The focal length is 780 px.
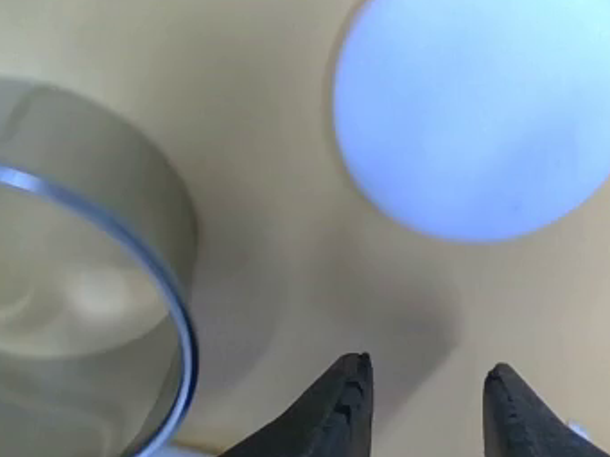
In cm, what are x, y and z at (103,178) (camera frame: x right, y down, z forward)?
(-2.9, -0.7, 12.2)

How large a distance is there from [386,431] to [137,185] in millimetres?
81

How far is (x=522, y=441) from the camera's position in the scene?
0.308 feet

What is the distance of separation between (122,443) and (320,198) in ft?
0.182

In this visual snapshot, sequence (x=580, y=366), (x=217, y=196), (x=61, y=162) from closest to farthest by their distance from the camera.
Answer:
(x=61, y=162) → (x=217, y=196) → (x=580, y=366)

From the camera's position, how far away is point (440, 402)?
16.8cm

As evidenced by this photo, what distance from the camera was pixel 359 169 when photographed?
136 millimetres

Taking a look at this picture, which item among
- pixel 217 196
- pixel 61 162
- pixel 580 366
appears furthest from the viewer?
pixel 580 366

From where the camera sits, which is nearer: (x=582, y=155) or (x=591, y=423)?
(x=582, y=155)

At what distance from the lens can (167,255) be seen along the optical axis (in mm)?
128

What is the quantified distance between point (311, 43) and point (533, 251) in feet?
0.194

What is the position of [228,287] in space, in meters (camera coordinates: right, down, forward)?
(-0.014, 0.012, 0.152)

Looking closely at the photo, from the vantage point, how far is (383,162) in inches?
5.32

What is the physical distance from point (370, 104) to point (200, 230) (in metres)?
0.039

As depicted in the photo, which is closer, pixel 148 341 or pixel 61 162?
pixel 61 162

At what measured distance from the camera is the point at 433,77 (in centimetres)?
12.8

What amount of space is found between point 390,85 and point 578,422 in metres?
0.096

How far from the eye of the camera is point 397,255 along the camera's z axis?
0.149m

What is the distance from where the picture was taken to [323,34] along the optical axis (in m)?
0.129

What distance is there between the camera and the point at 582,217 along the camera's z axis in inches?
5.75

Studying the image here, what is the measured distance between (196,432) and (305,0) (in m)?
0.094

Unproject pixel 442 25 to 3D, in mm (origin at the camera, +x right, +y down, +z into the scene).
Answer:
(22, -32, 124)

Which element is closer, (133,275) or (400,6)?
(400,6)
